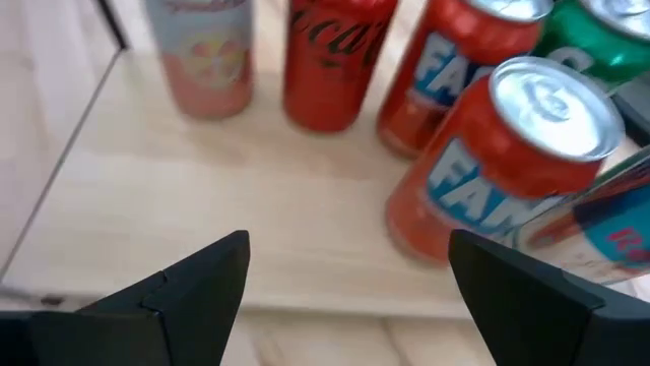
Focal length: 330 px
### how far ahead along the gripper direction is the green can at pixel column 596, row 29
100 mm

### How much space is there between your fingertips and the red can at pixel column 337, row 26?
123 mm

### pointing at the green can at pixel column 596, row 29: required horizontal and vertical move
Right by 138 mm, up by 73 mm

